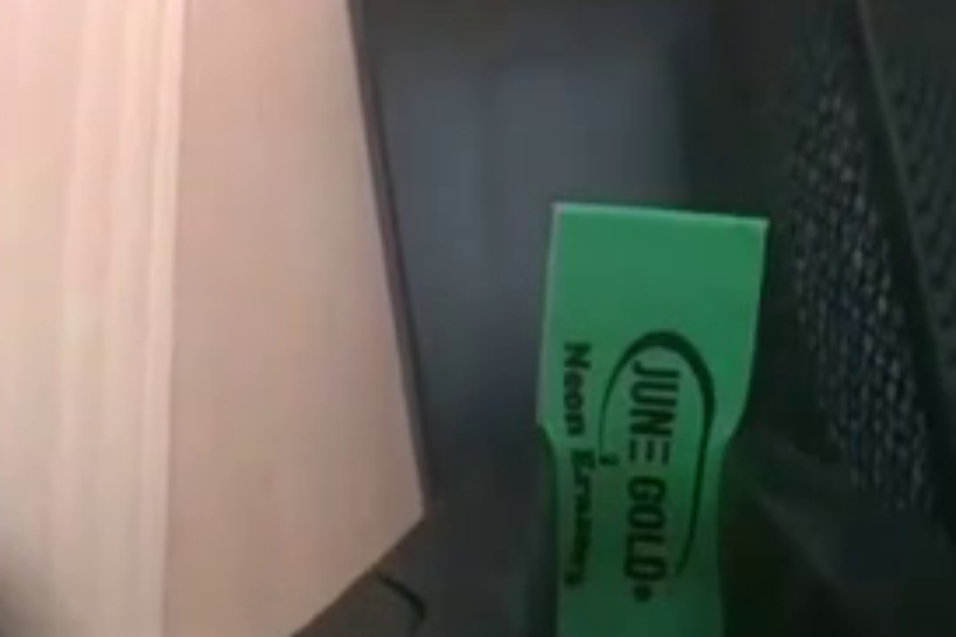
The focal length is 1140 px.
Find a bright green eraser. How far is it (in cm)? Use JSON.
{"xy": [653, 439], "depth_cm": 9.8}
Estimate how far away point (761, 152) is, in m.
0.144
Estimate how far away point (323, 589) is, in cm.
14.4
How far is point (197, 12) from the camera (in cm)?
15.4
